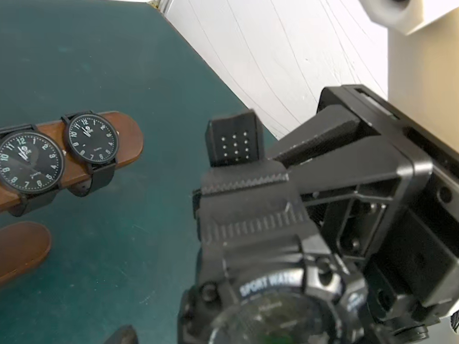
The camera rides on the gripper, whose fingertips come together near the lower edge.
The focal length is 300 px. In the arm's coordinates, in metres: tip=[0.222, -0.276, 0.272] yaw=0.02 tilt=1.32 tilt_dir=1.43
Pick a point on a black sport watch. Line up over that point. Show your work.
Black sport watch: at (269, 334)
Where the gripper would land: (251, 343)
Error right in the picture ≈ -0.007 m, ignoring height (the point only appears right of the landing spot because of the viewpoint)
Error up in the picture ≈ -0.005 m, ignoring height (the point only appears above the landing spot because of the viewpoint)
Picture right, in the arm's axes = (cos(yaw), sin(yaw)) = (cos(0.02), sin(0.02)) = (1.000, 0.020)
Picture up, in the arm's axes = (-sin(yaw), cos(yaw)) = (-0.020, 1.000)
Move = error right × picture right + error up × picture up = -0.007 × (1.000, 0.020) + (-0.005) × (-0.020, 1.000) = (-0.007, -0.005) m
New position = tip + move = (0.222, -0.276) + (-0.007, -0.005) = (0.215, -0.281) m
Length of the move = √((-0.007)² + (-0.005)²) = 0.009 m
Lined up to begin with (within 0.02 m)? 0.009 < 0.02, so yes
